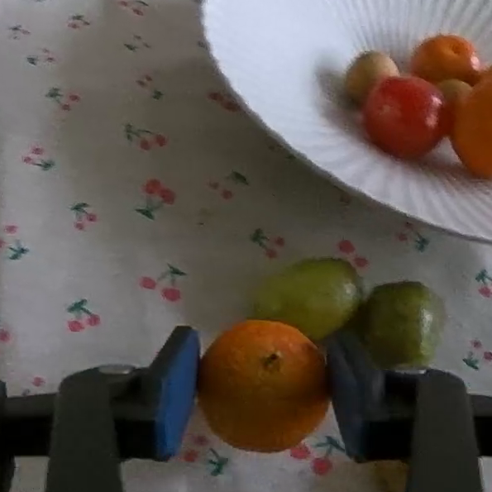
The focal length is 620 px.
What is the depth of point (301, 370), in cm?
13.1
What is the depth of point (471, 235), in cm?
19.4
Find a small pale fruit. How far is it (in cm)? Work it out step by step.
Location: (370, 68)
Opposite edges: (345, 93), (389, 56)
Apparent size = sqrt((389 - 345)^2 + (93 - 56)^2) = 57 px
Physical size ≈ 2.7 cm
Depth = focal length * physical size / apparent size = 620 * 2.7 / 57 = 29.4 cm
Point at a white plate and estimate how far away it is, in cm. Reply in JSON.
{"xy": [293, 8], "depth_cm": 29.2}
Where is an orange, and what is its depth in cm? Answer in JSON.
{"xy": [260, 374], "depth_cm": 12.9}
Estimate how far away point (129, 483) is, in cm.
16.0
